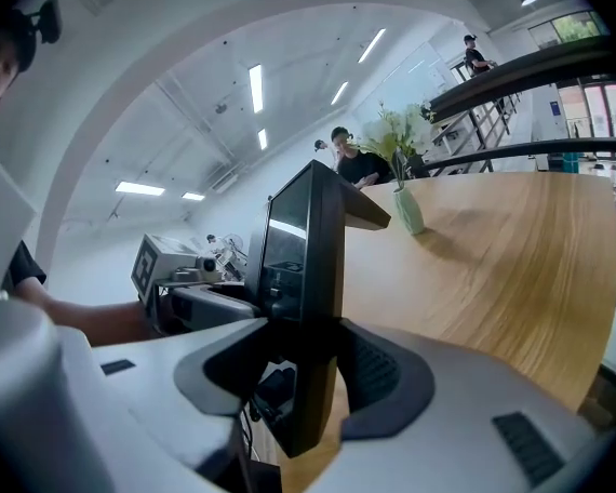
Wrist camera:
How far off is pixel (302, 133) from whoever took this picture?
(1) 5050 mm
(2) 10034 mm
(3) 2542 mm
(1) 5050 mm
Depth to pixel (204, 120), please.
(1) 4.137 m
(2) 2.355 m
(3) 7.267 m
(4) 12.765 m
(2) 2.355 m
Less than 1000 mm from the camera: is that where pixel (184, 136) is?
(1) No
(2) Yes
(1) No
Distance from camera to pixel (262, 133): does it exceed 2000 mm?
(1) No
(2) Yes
(2) Yes
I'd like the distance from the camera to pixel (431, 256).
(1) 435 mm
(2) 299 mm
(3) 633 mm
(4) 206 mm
(2) 299 mm
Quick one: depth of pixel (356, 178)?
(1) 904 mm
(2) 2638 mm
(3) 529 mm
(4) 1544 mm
(4) 1544 mm
